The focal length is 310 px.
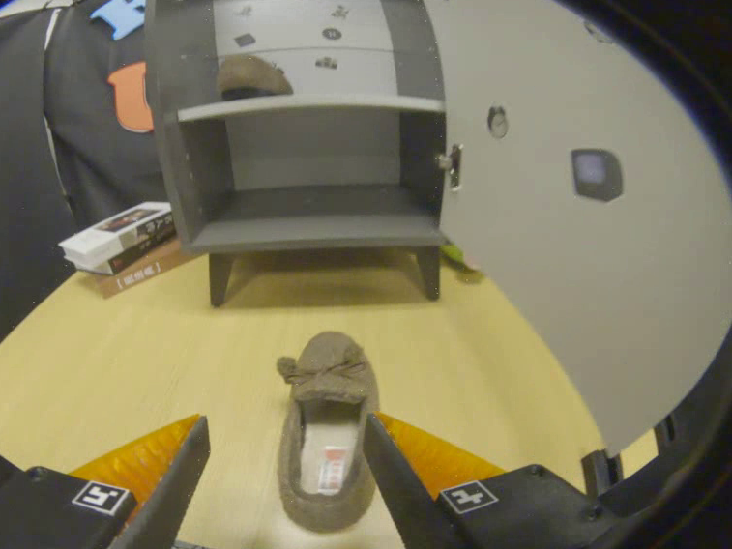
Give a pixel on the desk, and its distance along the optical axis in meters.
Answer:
(117, 362), 0.312 meters

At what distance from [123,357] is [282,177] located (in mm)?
496

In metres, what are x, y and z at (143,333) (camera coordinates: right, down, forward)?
(-0.334, 0.102, 0.378)

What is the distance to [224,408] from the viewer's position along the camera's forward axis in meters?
0.283

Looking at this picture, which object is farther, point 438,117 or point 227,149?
point 227,149

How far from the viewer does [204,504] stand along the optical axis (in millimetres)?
172

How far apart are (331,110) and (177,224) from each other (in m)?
0.403

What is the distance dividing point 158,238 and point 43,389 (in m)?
0.420

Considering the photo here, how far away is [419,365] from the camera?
37.5 cm

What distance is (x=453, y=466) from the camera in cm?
9.0

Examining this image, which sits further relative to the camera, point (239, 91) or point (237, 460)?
point (239, 91)

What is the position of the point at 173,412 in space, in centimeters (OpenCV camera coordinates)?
(-20.2, 17.5, 26.1)

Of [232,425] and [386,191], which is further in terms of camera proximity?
[386,191]

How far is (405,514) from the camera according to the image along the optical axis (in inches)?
2.87

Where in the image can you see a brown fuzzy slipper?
(328, 430)

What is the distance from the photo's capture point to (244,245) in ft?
1.268

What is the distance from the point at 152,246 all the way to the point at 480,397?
2.138 feet

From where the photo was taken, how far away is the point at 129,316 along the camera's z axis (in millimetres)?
413

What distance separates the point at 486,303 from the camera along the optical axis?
1.698 feet
